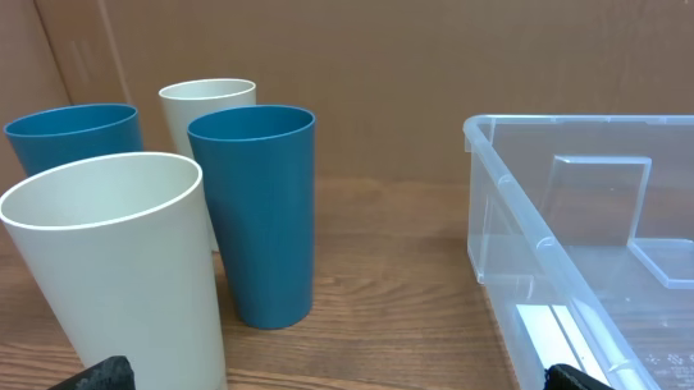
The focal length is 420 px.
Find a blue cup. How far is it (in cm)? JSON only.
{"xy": [254, 140], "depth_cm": 25.5}
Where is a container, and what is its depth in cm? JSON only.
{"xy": [610, 209], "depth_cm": 41.6}
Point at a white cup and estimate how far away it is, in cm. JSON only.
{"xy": [137, 193], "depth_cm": 24.4}
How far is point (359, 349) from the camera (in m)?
0.326
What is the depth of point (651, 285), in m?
0.381
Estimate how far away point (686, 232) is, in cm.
42.8
